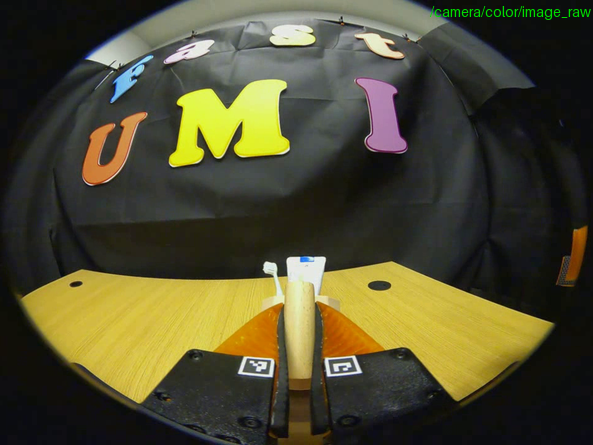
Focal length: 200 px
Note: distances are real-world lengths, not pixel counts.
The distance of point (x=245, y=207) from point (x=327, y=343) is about 0.372 m.
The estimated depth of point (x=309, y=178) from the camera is 0.412 m.
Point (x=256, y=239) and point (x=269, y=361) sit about 0.380 m from each other.
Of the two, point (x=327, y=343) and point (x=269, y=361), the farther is point (x=327, y=343).
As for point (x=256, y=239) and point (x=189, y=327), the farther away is point (x=256, y=239).
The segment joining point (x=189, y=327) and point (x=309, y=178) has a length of 0.394 m.
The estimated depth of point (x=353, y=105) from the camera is 0.375 m.
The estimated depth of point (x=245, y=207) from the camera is 0.420 m.
